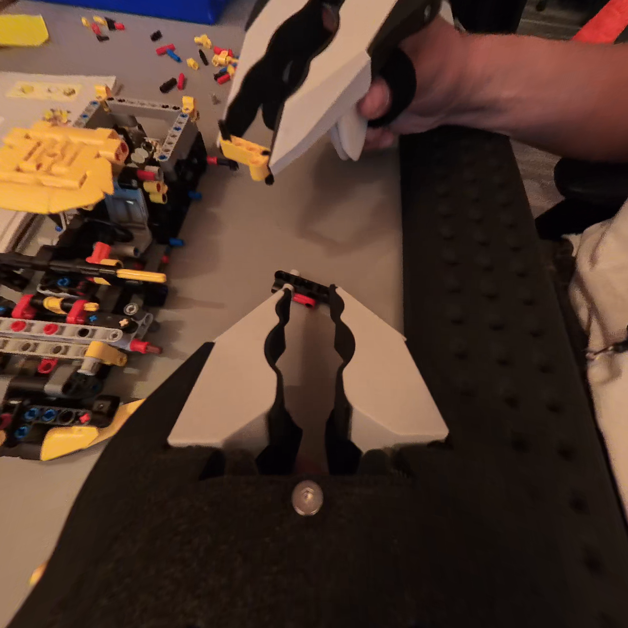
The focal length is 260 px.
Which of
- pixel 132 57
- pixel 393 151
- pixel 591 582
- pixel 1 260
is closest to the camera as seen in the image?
pixel 591 582

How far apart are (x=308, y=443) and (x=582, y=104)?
1.129ft

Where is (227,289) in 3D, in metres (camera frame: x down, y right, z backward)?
(-0.017, -0.060, -0.183)

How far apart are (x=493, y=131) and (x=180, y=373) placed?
1.050 ft

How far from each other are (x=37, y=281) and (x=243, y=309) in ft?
0.418

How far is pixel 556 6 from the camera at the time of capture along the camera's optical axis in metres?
2.293

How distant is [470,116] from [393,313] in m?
0.191

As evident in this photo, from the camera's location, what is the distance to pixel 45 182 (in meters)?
0.128

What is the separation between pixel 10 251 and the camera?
7.13 inches

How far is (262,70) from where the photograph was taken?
0.454 feet

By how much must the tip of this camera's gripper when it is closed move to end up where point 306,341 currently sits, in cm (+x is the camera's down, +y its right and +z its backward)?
(3.2, -0.5, -1.7)

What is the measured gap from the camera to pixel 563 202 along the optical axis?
0.375 metres

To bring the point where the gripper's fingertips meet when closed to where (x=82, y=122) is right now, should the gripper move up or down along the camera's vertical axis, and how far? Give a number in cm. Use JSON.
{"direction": "up", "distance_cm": 11.9}

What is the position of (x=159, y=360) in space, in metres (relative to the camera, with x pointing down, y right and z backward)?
(0.028, -0.094, -0.160)

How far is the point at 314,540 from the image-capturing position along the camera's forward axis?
0.146 ft

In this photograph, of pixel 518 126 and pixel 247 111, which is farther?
pixel 518 126

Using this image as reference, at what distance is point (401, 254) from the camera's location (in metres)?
0.204

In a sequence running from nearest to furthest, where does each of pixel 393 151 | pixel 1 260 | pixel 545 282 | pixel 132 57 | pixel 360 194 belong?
pixel 1 260 → pixel 545 282 → pixel 360 194 → pixel 393 151 → pixel 132 57

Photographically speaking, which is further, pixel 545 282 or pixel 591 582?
pixel 545 282

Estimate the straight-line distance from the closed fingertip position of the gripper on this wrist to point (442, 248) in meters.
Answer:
0.099

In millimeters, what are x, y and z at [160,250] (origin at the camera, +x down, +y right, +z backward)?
(-44, -106, -182)

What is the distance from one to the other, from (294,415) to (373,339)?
3.18 inches

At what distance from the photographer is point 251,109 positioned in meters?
0.142

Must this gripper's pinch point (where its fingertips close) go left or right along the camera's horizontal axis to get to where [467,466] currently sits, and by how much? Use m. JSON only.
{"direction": "right", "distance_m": 0.034}

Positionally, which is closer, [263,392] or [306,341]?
[263,392]

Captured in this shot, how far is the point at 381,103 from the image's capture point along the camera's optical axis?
0.460 feet

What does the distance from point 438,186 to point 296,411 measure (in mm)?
200
